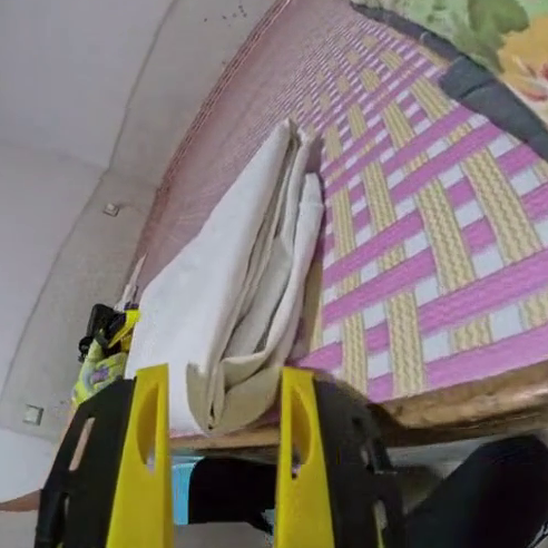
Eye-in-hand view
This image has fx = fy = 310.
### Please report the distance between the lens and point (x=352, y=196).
Around 233 mm

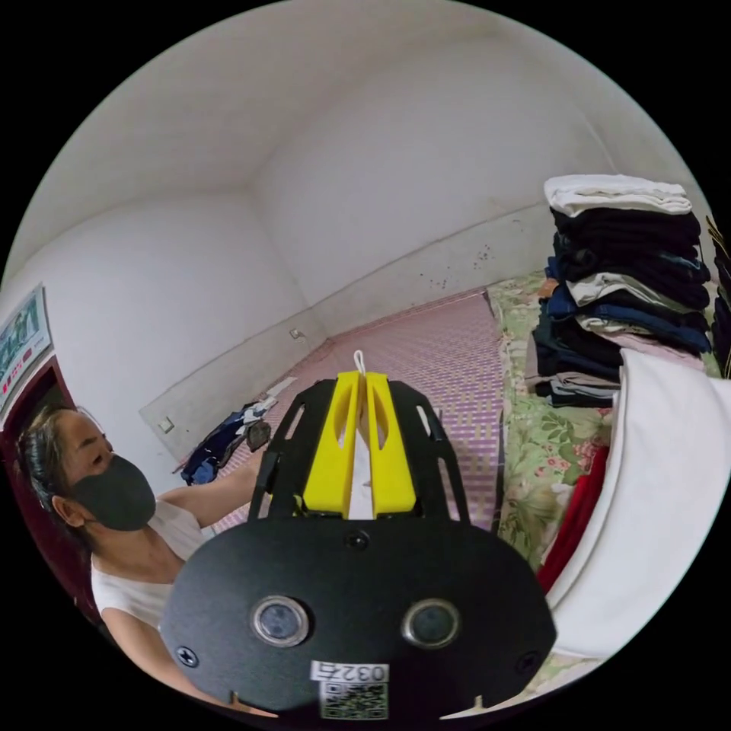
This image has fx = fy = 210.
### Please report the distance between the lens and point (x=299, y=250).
Around 2071 mm

